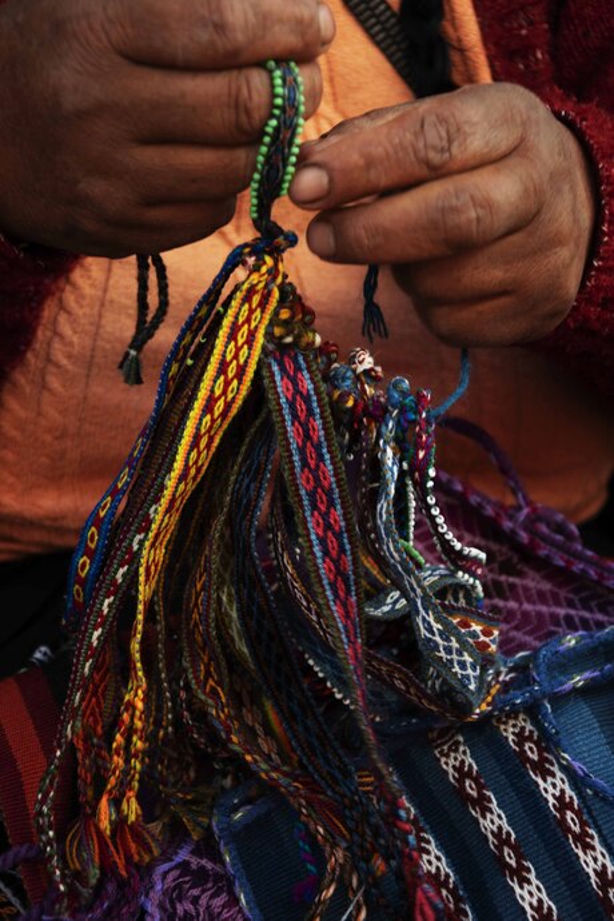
> Report the point-to-point distance between point <207, 716> and the black tassel located at <142, 317>. (in centimetres)
About 14.6 centimetres, straight-line.
> Give the depth of the black tassel located at <142, 317> relative to the camera. (in centimetres)
Depth: 50.2 centimetres.
> Estimate the distance from the camera to point <317, 786>. (in centimetres)
48.8 centimetres.
